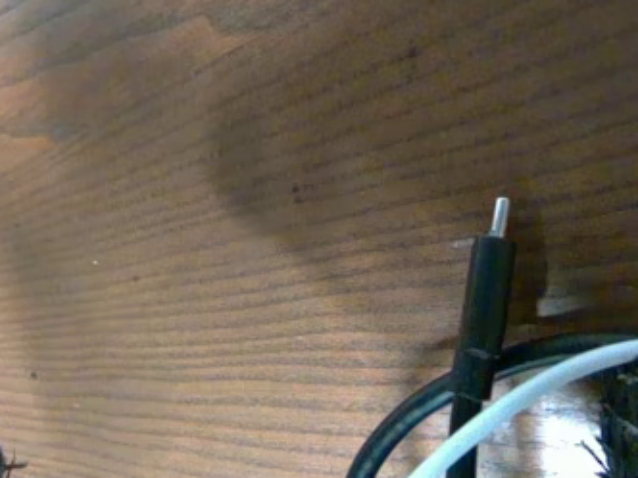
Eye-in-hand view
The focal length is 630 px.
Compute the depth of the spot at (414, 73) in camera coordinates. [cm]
roughly 11.3 centimeters
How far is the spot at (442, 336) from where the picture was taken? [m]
roughly 0.116 meters
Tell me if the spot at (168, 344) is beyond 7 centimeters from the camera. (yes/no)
yes
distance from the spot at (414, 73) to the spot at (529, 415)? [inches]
roughly 2.5 inches
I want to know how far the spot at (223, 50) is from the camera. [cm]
roughly 14.1 centimeters
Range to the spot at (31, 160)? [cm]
roughly 19.9 centimeters
